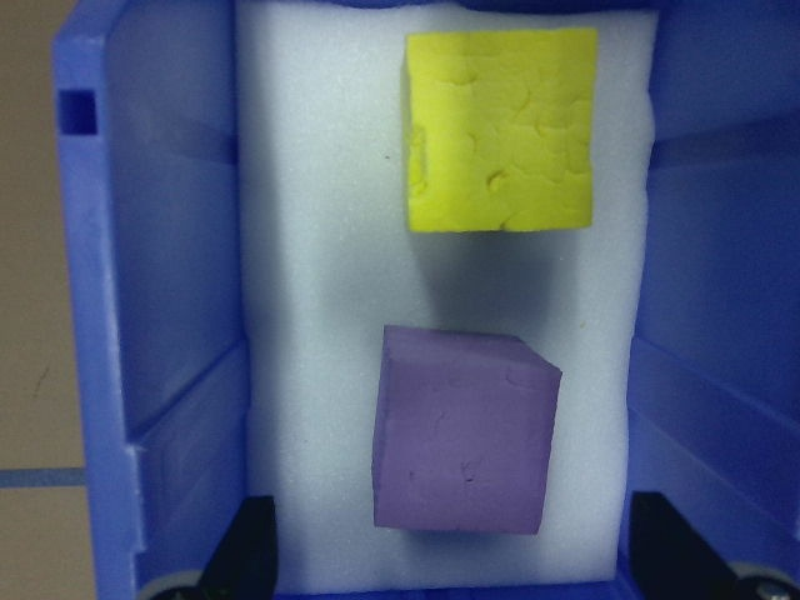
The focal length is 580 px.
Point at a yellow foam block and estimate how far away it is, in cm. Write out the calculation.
Position in the image: (501, 99)
Opposite edges: (501, 31), (503, 228)
Apparent size = sqrt((503 - 501)^2 + (228 - 31)^2) = 197 px
True size ≈ 6.1 cm
Distance = focal length * true size / apparent size = 580 * 6.1 / 197 = 18.0 cm
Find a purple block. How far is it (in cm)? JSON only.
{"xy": [465, 418], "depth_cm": 20.1}
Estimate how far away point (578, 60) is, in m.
0.182
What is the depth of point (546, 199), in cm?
19.0
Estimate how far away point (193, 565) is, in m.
0.201
